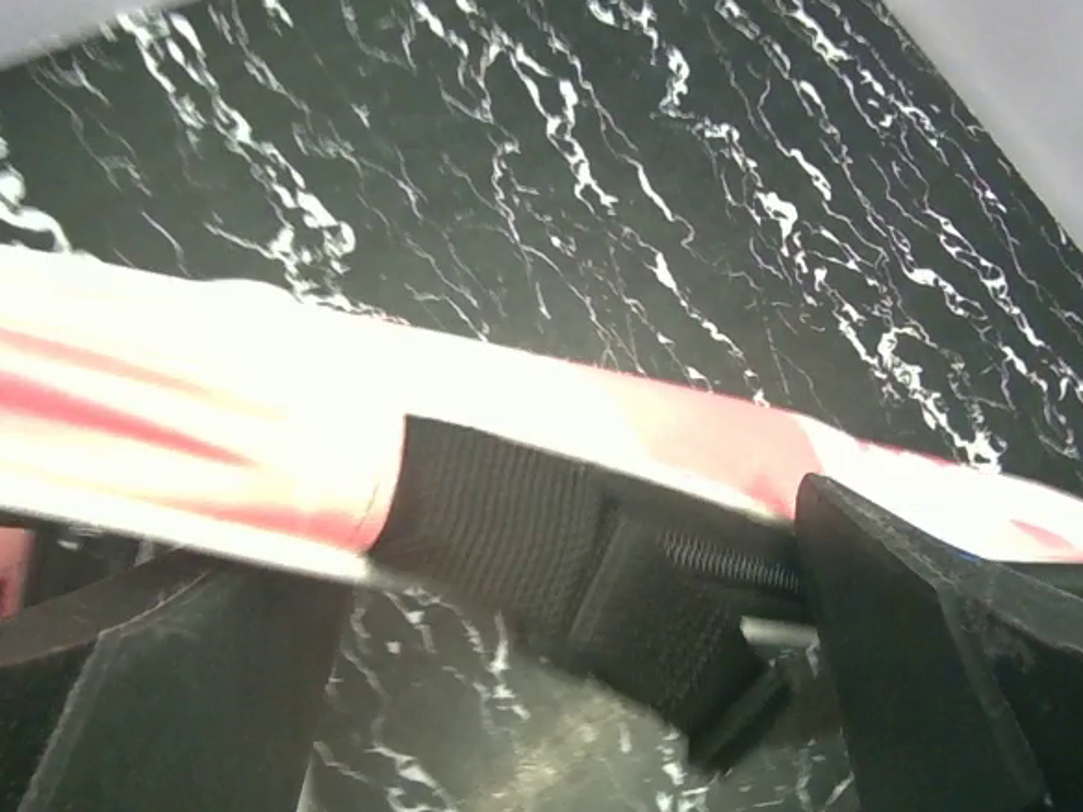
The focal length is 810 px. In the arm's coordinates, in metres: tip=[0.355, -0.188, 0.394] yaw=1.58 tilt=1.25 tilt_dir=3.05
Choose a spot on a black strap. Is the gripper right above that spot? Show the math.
Black strap: at (512, 529)
Where the gripper would land: (576, 488)
Error right in the image ≈ -0.015 m
Error up in the image ≈ -0.012 m
Image right, in the arm's axes = (cos(yaw), sin(yaw)) = (cos(1.58), sin(1.58)) = (-0.009, 1.000)
Image up, in the arm's axes = (-sin(yaw), cos(yaw)) = (-1.000, -0.009)
Move = error right × image right + error up × image up = -0.015 × (-0.009, 1.000) + (-0.012) × (-1.000, -0.009) = (0.012, -0.015) m
Goal = tip + move = (0.355, -0.188) + (0.012, -0.015) = (0.367, -0.203) m
Distance to move = √(0.012² + (-0.015)²) = 0.019 m
Lined up (within 0.02 m)? 0.019 < 0.02, so yes
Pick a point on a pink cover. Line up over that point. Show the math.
Pink cover: at (26, 377)
Where the gripper would land: (576, 488)
Error right in the image ≈ -0.082 m
Error up in the image ≈ 0.003 m
Image right, in the arm's axes = (cos(yaw), sin(yaw)) = (cos(1.58), sin(1.58)) = (-0.009, 1.000)
Image up, in the arm's axes = (-sin(yaw), cos(yaw)) = (-1.000, -0.009)
Move = error right × image right + error up × image up = -0.082 × (-0.009, 1.000) + 0.003 × (-1.000, -0.009) = (-0.002, -0.082) m
Goal = tip + move = (0.355, -0.188) + (-0.002, -0.082) = (0.353, -0.270) m
Distance to move = √((-0.002)² + (-0.082)²) = 0.082 m
Lined up before the move (within 0.02 m)? 0.082 ≥ 0.02, so no
